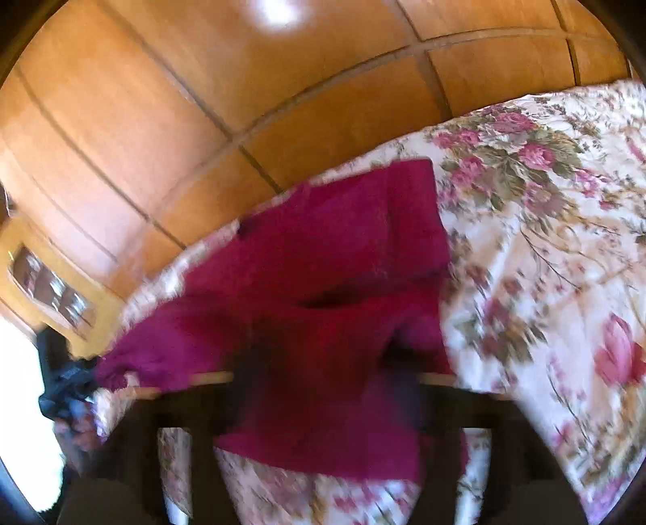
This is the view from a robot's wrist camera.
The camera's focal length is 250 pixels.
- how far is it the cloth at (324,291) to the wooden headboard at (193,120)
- As the crow flies, the cloth at (324,291) to the wooden headboard at (193,120) is 44.4 centimetres.
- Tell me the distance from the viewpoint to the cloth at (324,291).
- The camera sees the cloth at (324,291) at a depth of 22.6 centimetres.
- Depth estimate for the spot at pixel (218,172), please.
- The spot at pixel (218,172) has a depth from the camera of 48.9 centimetres.
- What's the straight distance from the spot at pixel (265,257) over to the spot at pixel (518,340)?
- The distance from the spot at pixel (265,257) to the spot at pixel (518,340) is 28.1 centimetres.
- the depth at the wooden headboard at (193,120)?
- The distance between the lens and the wooden headboard at (193,120) is 38.5 centimetres.
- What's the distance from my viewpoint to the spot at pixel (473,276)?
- Judging by eye, the spot at pixel (473,276) is 18.2 centimetres from the camera.
